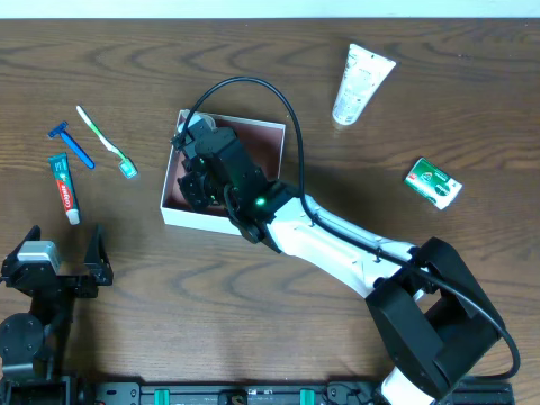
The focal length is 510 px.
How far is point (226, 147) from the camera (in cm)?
64.1
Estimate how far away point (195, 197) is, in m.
0.782
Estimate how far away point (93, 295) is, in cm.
72.6
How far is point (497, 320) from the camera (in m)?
0.473
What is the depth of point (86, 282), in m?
0.694
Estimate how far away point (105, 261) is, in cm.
74.4
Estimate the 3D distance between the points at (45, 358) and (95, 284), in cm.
13.7
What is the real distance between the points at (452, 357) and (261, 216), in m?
0.253
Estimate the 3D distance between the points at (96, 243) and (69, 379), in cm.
18.1
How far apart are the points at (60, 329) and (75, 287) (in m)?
0.057
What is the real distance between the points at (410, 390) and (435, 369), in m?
0.162
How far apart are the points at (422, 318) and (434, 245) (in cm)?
6.8
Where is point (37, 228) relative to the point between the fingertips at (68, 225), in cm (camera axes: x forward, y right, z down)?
0.3, -4.6, 0.5
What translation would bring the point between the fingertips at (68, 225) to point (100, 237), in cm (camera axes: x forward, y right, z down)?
-1.2, 5.1, 1.7
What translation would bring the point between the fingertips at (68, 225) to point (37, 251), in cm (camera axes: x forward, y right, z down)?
0.6, -4.7, 3.9
